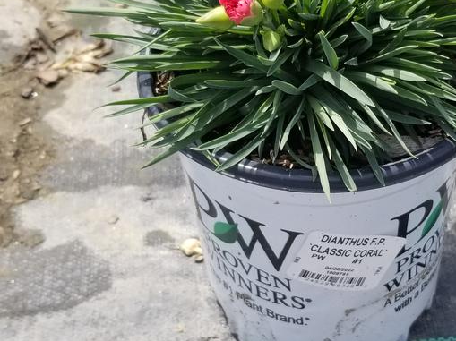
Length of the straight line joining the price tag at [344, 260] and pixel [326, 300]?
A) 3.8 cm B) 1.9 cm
A) 3.8 cm
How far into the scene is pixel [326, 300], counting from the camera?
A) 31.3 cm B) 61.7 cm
B) 61.7 cm
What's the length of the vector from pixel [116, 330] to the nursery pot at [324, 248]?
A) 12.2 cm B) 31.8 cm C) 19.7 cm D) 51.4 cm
C) 19.7 cm
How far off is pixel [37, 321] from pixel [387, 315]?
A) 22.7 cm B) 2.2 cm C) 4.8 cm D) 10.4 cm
A) 22.7 cm
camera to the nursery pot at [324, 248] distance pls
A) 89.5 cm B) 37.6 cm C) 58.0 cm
C) 58.0 cm
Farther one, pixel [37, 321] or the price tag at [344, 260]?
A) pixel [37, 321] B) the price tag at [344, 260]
A) pixel [37, 321]
